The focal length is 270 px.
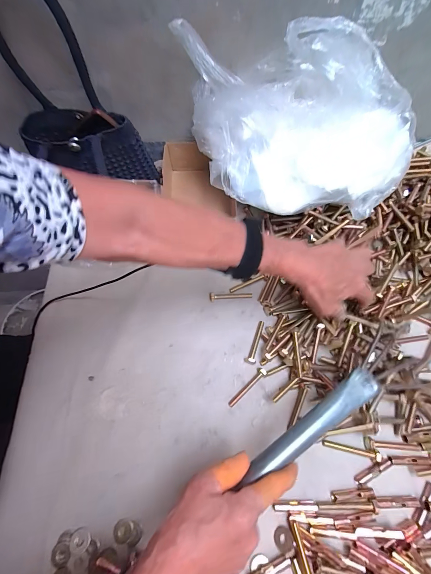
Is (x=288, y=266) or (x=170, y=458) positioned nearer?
(x=288, y=266)

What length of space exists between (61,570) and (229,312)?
34.8cm

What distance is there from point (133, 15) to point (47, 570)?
0.663 m

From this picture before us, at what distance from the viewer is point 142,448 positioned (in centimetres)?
34.4

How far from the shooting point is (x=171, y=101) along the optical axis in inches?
17.91

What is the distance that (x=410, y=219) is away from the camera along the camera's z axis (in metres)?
0.439

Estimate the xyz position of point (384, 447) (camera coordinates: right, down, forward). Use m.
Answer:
(0.212, 0.200, 0.342)

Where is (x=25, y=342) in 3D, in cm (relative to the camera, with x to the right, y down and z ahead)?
(-31.5, 9.2, 45.3)

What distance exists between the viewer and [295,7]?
0.372m

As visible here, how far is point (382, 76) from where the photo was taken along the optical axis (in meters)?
0.347

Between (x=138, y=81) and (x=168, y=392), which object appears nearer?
(x=168, y=392)

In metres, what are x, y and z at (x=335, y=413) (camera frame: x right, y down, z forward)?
(0.128, 0.136, 0.292)

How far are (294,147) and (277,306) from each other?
253 mm

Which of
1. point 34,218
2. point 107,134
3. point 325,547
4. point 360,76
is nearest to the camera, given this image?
point 34,218

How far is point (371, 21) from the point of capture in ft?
1.268

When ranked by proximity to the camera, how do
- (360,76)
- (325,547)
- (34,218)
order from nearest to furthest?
(34,218)
(325,547)
(360,76)

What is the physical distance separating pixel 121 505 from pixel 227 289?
30.8cm

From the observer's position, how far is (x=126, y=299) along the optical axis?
0.426 meters

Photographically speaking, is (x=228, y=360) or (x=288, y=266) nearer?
(x=288, y=266)

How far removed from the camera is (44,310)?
16.39 inches

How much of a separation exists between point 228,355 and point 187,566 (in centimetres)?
22.0

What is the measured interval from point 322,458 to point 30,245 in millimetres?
383

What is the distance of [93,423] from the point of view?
1.164 ft
